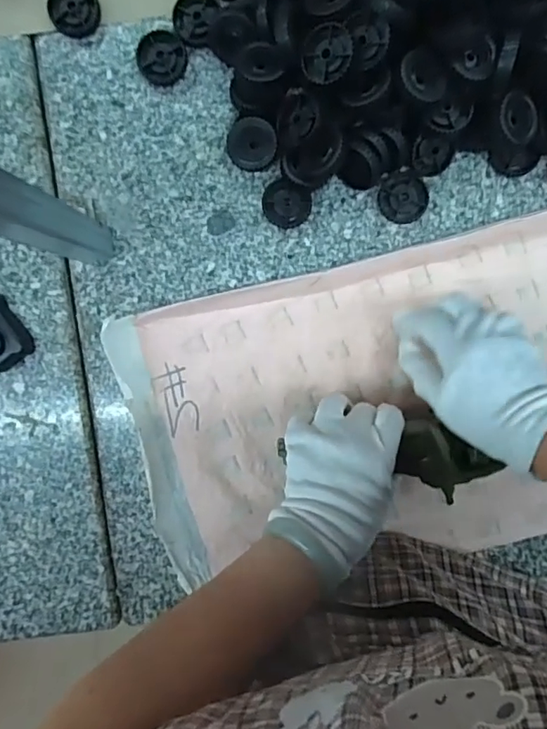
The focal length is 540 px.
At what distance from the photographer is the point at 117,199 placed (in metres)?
0.50

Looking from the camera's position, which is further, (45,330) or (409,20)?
(45,330)

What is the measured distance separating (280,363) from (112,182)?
0.23 m

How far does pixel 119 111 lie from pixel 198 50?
0.09 meters

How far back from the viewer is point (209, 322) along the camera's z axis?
0.50 m

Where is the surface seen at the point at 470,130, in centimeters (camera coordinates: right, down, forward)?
(17.2, -20.5, 47.2)

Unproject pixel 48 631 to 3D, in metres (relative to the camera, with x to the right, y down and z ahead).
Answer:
(-0.220, 0.262, 0.528)

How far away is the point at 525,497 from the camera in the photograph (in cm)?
50.9

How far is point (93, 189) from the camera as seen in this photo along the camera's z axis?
1.642ft

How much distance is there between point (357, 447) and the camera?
407 millimetres

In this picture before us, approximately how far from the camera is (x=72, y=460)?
1.683ft

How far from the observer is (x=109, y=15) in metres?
0.49

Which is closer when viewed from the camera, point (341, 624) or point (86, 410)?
point (341, 624)

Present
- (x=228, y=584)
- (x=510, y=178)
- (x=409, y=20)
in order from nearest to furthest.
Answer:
(x=228, y=584), (x=409, y=20), (x=510, y=178)

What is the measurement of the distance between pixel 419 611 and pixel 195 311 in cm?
30.9

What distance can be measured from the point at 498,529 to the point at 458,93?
0.39 meters

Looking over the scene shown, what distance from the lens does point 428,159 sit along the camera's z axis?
1.563ft

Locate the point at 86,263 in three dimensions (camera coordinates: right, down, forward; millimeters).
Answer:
(-175, -95, 506)

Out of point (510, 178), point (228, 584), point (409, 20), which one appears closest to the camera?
point (228, 584)

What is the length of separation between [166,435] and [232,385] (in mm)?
78

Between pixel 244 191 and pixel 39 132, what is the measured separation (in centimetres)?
19.8

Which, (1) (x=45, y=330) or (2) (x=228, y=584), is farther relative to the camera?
(1) (x=45, y=330)

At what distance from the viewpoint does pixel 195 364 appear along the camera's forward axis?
0.51m
